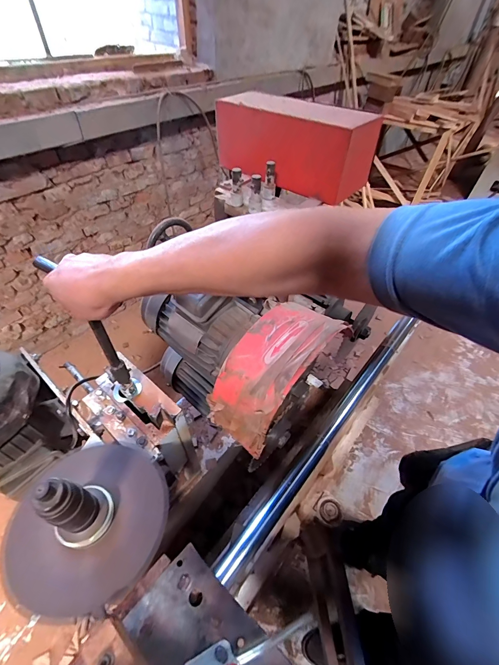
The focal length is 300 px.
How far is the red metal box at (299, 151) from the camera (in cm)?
64.8
